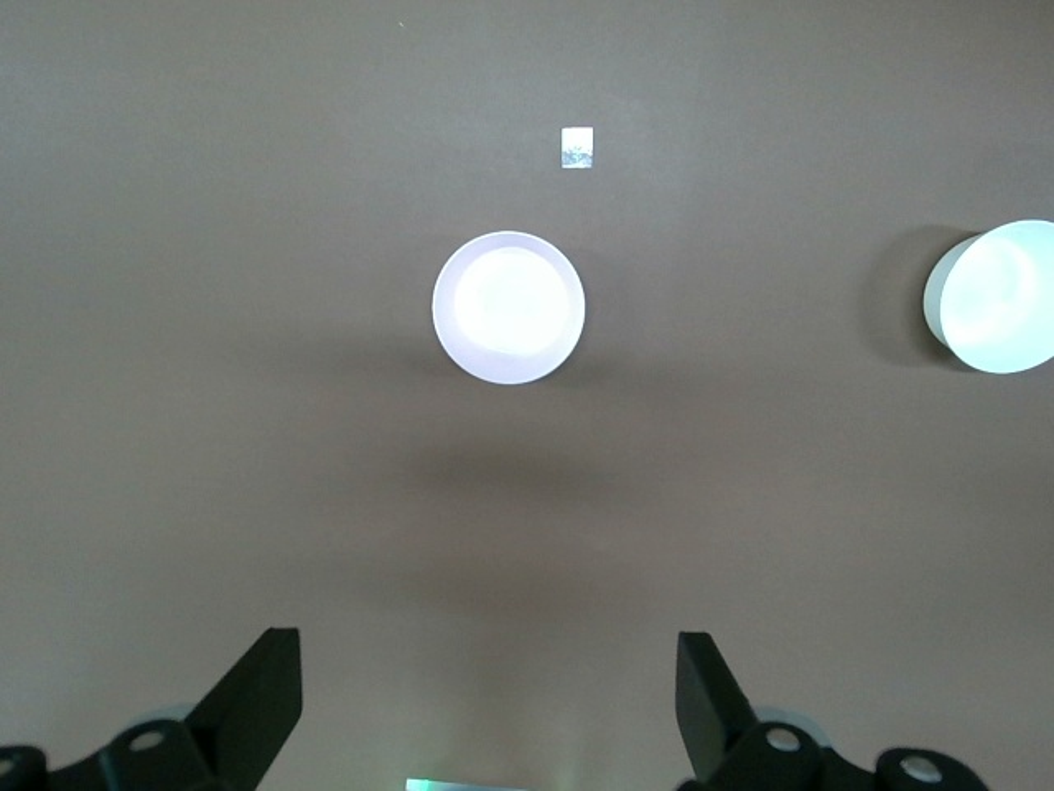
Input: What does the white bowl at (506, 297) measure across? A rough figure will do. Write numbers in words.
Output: twelve centimetres
